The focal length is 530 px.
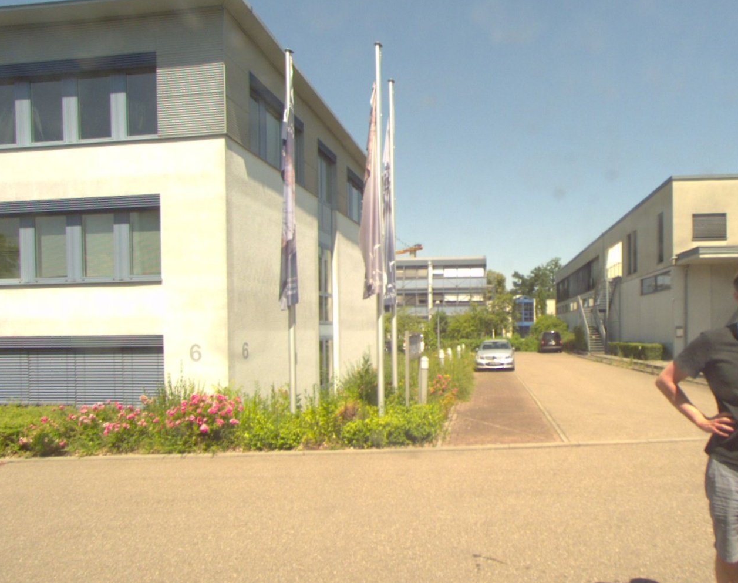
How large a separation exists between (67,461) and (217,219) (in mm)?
5829

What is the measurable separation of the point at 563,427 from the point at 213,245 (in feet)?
27.8

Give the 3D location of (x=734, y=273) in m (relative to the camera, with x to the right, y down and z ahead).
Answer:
(18.00, -0.92, 24.03)

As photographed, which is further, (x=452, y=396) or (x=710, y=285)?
(x=710, y=285)

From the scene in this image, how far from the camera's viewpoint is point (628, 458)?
676 centimetres

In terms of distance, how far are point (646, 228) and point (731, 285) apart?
6607 mm

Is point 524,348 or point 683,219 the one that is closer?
point 683,219

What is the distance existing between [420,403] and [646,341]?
24.3m

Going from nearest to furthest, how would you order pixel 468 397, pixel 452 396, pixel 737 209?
pixel 452 396 → pixel 468 397 → pixel 737 209

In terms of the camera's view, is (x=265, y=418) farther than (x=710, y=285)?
No

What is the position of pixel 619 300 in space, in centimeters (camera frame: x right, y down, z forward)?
(1781, 61, 3554)

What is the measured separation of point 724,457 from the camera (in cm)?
207

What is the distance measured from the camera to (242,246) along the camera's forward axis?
13389 millimetres

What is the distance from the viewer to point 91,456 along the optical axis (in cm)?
899

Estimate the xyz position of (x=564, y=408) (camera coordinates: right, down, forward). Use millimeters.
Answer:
(4474, 2625, 11343)

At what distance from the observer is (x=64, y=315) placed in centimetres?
1361

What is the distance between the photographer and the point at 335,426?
8421mm

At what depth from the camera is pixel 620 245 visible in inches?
1555

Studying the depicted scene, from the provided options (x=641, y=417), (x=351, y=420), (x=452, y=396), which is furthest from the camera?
(x=452, y=396)

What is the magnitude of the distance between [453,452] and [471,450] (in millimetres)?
277

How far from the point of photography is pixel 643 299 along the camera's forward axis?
29.9 metres

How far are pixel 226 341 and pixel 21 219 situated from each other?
5.99 metres

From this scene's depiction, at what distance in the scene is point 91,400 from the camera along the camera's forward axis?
44.1 feet
